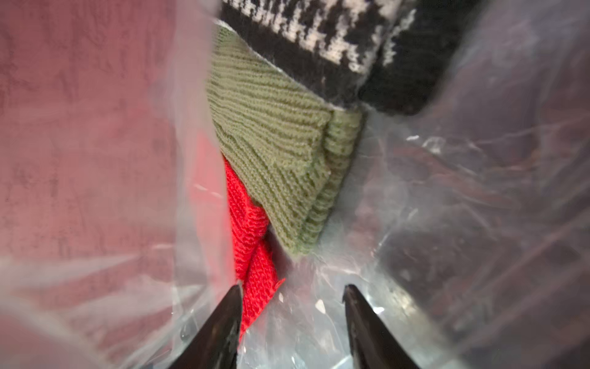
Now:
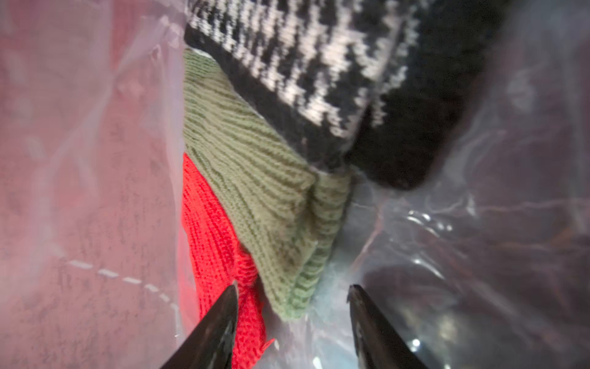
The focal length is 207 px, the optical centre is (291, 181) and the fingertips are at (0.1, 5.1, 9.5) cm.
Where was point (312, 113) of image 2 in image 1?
[332, 54]
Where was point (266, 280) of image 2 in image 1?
[277, 222]
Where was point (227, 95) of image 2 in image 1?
[244, 58]
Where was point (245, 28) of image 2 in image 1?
out of view
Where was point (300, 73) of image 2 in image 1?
[321, 20]
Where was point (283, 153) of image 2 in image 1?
[300, 100]
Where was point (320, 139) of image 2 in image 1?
[339, 76]
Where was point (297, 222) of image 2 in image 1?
[313, 156]
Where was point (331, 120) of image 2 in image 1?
[350, 57]
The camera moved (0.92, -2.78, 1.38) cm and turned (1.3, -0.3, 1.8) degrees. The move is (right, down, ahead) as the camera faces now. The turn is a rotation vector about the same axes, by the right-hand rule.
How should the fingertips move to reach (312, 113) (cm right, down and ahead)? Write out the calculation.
Match in image 1: (332, 54)
Lens distortion: small, but non-square pixels can throw off triangulation
Estimated depth ≈ 8.6 cm
Right of the camera ≈ 0.9 cm
Down from the camera ≈ -2.6 cm
From the fingertips = (right, down, depth) - fingertips = (0.9, -2.6, 8.6) - (0.1, 5.1, 9.5) = (0.8, -7.7, -0.9) cm
Would closing now pinch that exact spot? no
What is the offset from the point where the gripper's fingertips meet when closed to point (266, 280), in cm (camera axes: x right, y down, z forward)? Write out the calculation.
Match in image 1: (277, 222)
Lens distortion: small
Corrected for the turn = (277, 222) rotated by (-1.3, 0.3, -1.8) degrees = (279, 227)
Parallax in y = 227 - 280 = -53 px
Pixels from centre = 227 - 181 = 46 px
Depth = (focal length × move down - pixels from centre × move ahead) / parallax = (207 × (-2.78) - 46 × 1.38) / (-53) = (-575.46 - 63.48) / (-53) = -638.94 / (-53) = 12.1 cm
Right of the camera ≈ -1.4 cm
Down from the camera ≈ 5.4 cm
From the fingertips = (right, down, depth) - fingertips = (-1.4, 5.4, 12.1) - (0.1, 5.1, 9.5) = (-1.5, 0.3, 2.6) cm
Would closing now pinch that exact spot? no
